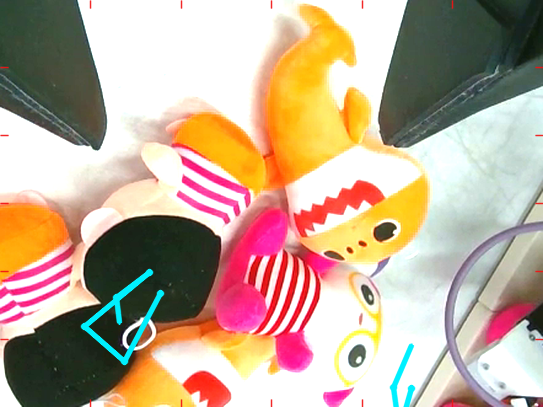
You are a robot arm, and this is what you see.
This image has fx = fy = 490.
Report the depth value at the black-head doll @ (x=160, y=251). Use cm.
around 32.9 centimeters
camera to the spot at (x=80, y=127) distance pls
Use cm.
around 12.4 centimeters
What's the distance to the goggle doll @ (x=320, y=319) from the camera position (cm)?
around 44.1 centimeters
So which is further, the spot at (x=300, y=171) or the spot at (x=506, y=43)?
the spot at (x=300, y=171)
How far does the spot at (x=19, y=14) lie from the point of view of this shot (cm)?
around 9.0 centimeters
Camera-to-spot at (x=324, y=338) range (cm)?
around 44.0 centimeters
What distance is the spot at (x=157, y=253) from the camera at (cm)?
around 32.8 centimeters
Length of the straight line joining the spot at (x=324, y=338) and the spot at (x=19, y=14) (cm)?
around 39.7 centimeters
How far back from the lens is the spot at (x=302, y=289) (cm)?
around 44.1 centimeters
